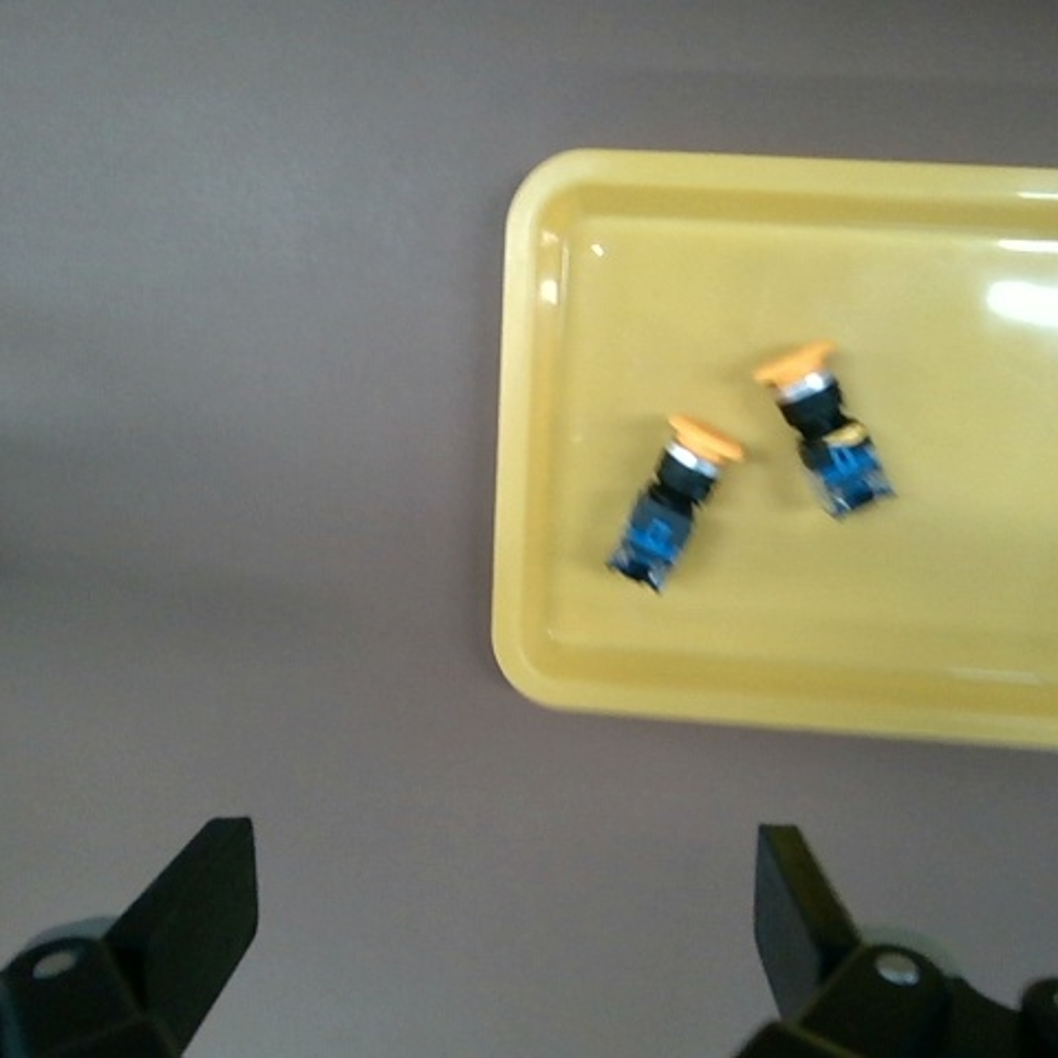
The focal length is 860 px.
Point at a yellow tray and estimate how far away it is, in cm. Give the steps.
Location: (1045, 329)
Opposite edges: (864, 730), (891, 165)
Span in pixels = sqrt((891 - 864)**2 + (730 - 165)**2) = 566 px
True span ~ 26.8 cm
Depth = focal length * true span / span in pixels = 860 * 26.8 / 566 = 40.7 cm
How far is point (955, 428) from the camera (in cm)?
41.6
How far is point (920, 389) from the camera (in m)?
0.413
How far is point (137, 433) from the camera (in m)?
0.452
